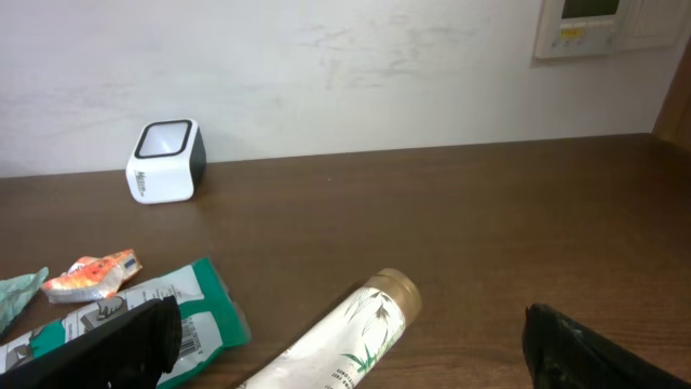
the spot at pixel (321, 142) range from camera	621 mm
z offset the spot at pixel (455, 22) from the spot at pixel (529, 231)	129 mm
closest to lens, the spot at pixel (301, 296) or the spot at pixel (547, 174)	the spot at pixel (301, 296)
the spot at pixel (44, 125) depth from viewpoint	594 mm
